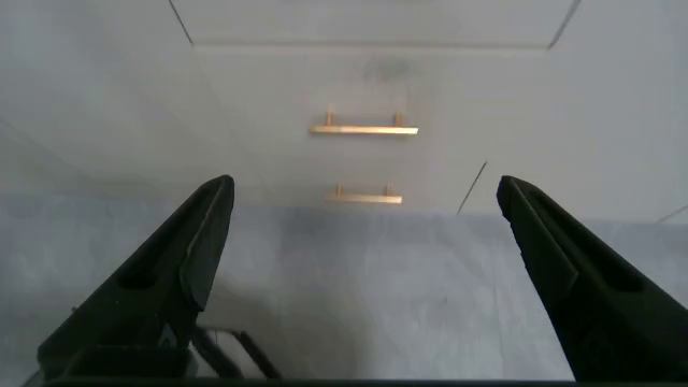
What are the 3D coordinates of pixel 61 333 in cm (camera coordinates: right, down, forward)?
(-5.6, 2.8, 7.0)

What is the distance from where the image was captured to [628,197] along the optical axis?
74.6 centimetres

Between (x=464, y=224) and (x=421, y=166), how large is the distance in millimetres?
267

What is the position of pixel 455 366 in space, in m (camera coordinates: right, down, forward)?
(0.244, 0.377, 0.760)

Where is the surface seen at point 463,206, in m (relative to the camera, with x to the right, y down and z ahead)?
(0.285, 0.034, 0.829)

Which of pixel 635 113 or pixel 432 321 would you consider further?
pixel 432 321

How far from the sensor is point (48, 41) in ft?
1.422

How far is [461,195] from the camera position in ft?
2.539

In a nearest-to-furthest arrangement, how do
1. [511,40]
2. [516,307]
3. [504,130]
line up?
[511,40], [504,130], [516,307]

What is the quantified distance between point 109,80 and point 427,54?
43.3 centimetres

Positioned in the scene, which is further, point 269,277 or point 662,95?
point 269,277

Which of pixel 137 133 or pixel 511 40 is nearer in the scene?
pixel 511 40

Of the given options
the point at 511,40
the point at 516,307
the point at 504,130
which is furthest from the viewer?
the point at 516,307

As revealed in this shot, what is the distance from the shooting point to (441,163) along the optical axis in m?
0.646

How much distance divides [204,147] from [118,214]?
1.623 ft

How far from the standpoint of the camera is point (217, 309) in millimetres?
830

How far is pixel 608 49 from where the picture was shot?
0.402 meters

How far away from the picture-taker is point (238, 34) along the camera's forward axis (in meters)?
0.404

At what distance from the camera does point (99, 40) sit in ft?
1.393

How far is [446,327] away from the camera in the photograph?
78.2 centimetres

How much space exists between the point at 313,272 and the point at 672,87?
0.705 m

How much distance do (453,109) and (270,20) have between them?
27.6cm

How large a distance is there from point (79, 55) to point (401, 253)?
0.693m
